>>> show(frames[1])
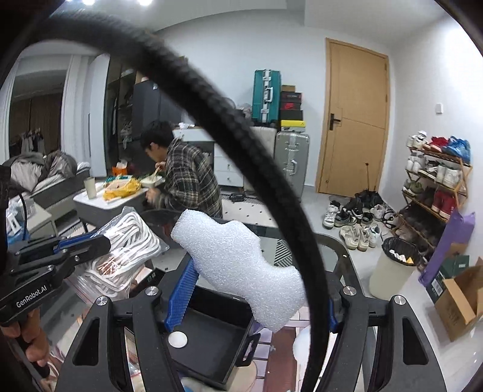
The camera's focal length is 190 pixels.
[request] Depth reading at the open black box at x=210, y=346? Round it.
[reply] 0.2 m.
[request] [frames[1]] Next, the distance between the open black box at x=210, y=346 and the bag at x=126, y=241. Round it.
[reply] 0.2 m.
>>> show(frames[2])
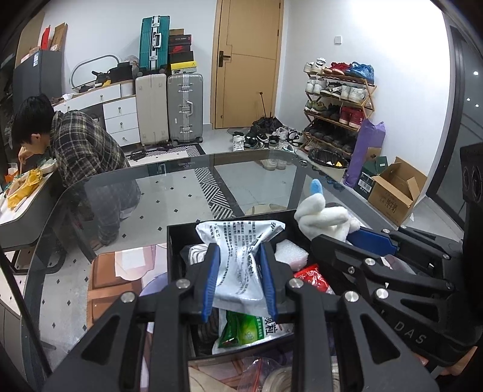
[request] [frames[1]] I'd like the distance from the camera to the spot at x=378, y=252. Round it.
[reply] 1.1 m.
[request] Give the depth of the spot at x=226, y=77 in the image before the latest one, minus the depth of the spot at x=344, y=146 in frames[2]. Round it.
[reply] 0.6 m.
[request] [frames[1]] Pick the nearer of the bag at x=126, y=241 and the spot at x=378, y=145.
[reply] The bag at x=126, y=241.
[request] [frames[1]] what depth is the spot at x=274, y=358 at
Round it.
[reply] 0.2 m.
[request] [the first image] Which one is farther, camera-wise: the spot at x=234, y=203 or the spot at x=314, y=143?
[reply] The spot at x=314, y=143.
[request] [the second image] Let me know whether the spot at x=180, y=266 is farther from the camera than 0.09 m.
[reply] Yep.
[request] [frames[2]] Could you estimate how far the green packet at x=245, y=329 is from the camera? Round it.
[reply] 0.1 m.
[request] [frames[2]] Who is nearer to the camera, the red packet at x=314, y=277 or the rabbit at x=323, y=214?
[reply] The rabbit.
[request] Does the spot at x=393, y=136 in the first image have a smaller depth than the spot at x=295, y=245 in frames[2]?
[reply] Nope.
